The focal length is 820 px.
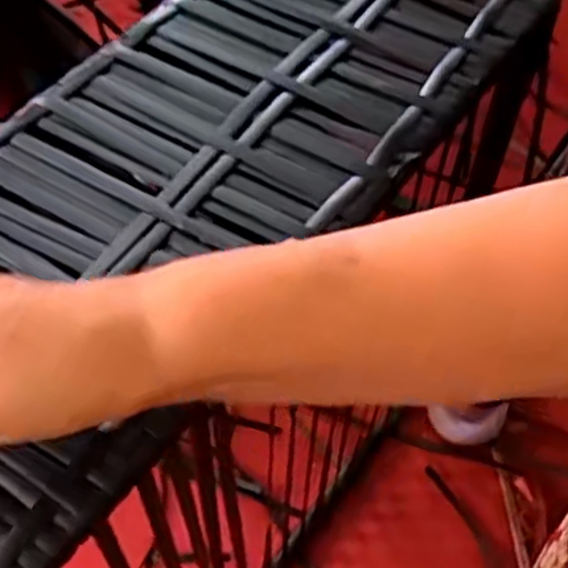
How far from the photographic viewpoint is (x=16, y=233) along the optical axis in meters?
0.392

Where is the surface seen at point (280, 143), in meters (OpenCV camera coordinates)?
(-0.002, -0.072, 0.433)

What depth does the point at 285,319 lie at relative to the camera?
11.30 inches

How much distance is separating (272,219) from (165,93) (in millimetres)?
104

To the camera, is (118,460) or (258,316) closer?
(258,316)

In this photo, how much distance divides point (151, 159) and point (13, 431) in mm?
194

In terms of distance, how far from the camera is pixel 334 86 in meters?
0.455

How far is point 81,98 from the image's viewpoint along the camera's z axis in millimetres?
444

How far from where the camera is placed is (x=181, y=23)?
0.483m

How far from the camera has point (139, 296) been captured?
0.907 ft

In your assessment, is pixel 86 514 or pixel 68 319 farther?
pixel 86 514

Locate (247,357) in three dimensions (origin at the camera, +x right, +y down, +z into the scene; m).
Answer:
(-0.013, 0.026, 0.289)

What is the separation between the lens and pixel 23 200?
403mm

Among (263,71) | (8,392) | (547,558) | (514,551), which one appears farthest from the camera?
(514,551)

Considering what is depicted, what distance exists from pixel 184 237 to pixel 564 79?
93.4 cm

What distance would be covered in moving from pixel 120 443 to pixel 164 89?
210 millimetres

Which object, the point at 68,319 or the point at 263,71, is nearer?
the point at 68,319

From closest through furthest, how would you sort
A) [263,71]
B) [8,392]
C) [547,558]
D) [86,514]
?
[8,392] → [86,514] → [547,558] → [263,71]

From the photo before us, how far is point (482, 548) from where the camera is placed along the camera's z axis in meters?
0.782

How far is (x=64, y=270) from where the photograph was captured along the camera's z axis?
0.383 m

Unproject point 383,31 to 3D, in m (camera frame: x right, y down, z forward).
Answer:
(0.057, -0.144, 0.485)

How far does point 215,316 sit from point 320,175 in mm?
161

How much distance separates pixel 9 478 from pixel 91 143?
18.5cm
